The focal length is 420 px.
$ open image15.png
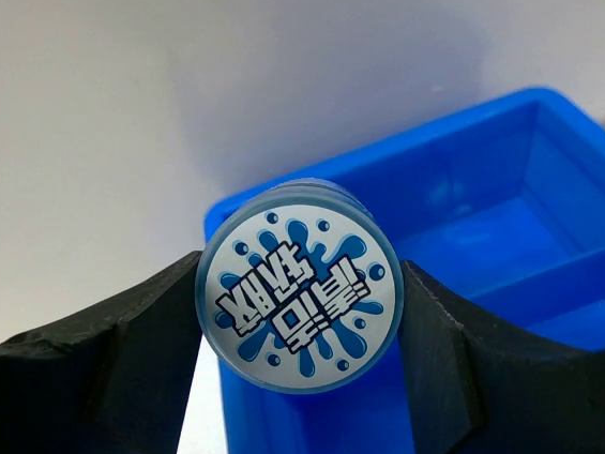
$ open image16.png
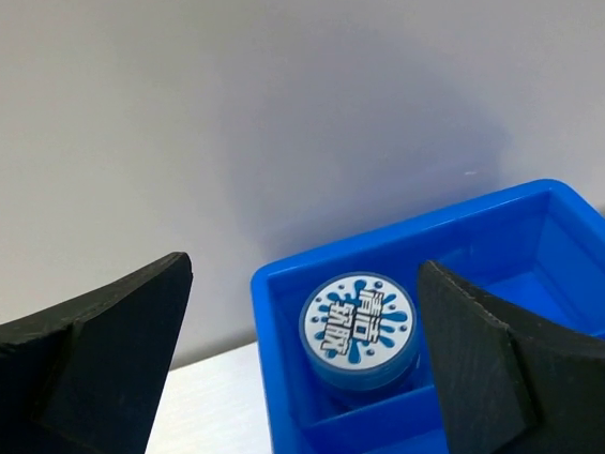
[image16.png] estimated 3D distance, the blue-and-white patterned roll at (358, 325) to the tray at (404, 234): 6 centimeters
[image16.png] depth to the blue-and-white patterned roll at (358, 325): 22 centimeters
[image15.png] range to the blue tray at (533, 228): 25 centimeters
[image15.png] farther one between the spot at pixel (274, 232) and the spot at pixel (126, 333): the spot at pixel (274, 232)
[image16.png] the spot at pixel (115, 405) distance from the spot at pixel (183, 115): 13 centimeters
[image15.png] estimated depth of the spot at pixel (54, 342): 7 centimeters
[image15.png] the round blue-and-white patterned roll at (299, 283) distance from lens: 12 centimeters
